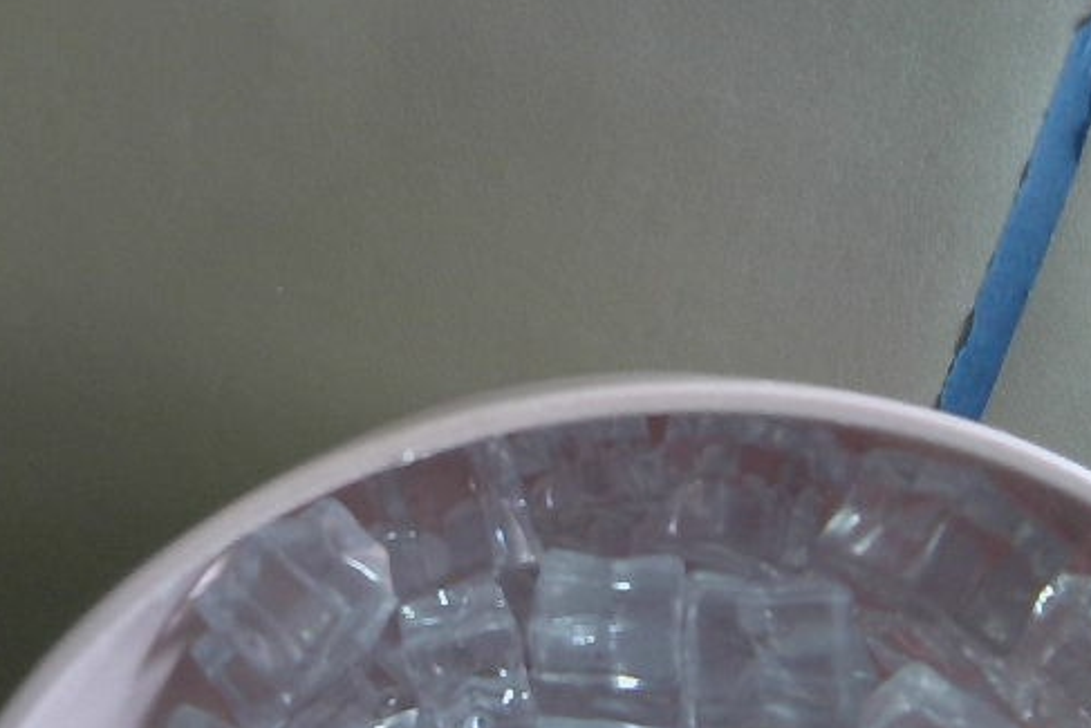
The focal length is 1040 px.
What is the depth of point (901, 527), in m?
0.156
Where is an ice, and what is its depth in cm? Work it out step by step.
Location: (603, 621)
Edge pixels: (601, 715), (608, 558)
Size in pixels = √((608 - 601)² + (715 - 558)²) = 157 px
Real size ≈ 2.5 cm
Distance from the camera = focal length · real size / size in pixels = 1040 · 2.5 / 157 = 16.6 cm
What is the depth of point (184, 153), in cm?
20.7
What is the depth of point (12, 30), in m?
0.203
